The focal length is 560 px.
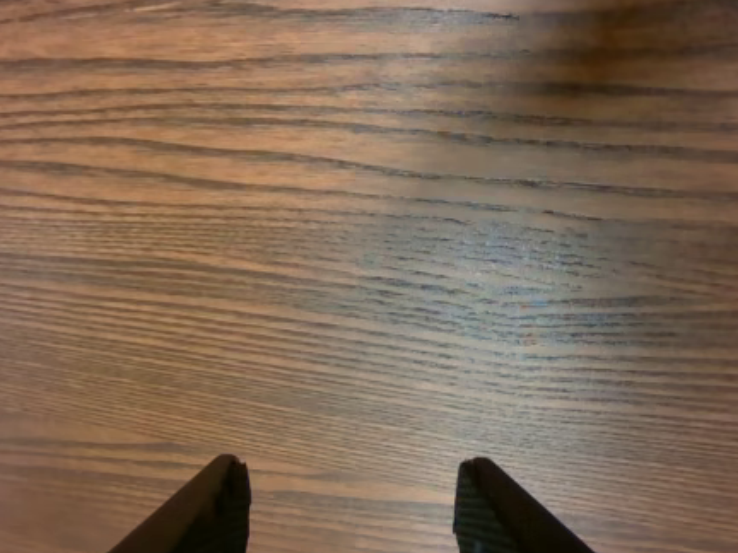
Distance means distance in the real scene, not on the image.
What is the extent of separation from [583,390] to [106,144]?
0.506 ft

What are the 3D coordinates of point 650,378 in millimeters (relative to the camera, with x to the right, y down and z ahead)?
(75, 27, 151)

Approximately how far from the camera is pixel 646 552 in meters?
0.19

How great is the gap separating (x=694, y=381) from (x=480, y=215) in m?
0.07

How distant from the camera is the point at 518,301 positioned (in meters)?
0.15

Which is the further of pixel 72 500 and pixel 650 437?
pixel 72 500

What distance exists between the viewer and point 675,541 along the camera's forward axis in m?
0.18

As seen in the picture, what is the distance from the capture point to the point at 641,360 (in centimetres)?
14.8

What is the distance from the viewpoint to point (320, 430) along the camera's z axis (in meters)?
0.20

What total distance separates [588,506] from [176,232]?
6.27 inches

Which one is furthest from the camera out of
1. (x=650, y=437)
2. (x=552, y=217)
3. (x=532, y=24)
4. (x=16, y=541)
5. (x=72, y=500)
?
(x=16, y=541)

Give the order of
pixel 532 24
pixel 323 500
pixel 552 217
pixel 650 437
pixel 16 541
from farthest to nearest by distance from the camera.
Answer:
pixel 16 541 → pixel 323 500 → pixel 650 437 → pixel 552 217 → pixel 532 24

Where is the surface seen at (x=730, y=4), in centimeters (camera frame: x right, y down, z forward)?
(6.6, -5.0, 10.4)

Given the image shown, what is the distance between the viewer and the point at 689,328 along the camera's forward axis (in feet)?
0.46

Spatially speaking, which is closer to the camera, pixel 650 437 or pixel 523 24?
pixel 523 24

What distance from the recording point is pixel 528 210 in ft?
0.44

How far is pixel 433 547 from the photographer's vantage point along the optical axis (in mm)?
218

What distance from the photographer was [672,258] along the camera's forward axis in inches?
5.18

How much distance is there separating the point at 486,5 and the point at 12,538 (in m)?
0.40

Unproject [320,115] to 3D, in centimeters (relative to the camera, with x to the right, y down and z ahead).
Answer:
(-1.2, -4.0, 13.6)

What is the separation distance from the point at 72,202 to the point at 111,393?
0.09 meters

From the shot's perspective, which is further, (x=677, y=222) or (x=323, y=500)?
(x=323, y=500)

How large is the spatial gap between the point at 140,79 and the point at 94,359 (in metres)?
0.12
